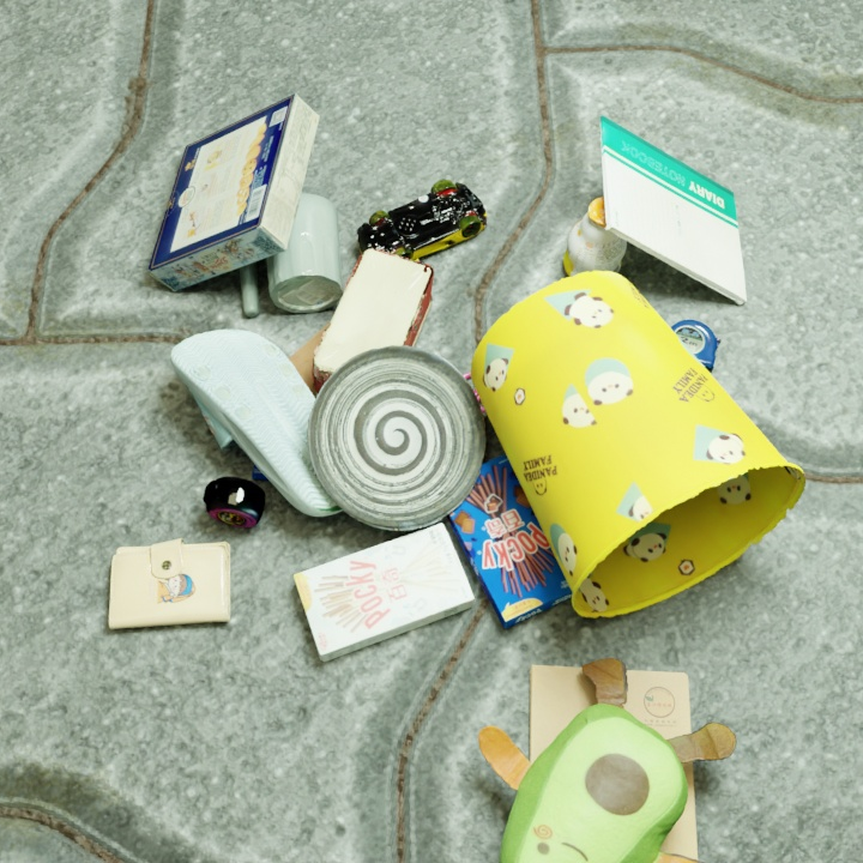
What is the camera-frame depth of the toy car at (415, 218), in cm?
122.7
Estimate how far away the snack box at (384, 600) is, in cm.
105.6
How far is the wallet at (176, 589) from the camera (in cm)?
106.8
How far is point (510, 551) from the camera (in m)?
1.06
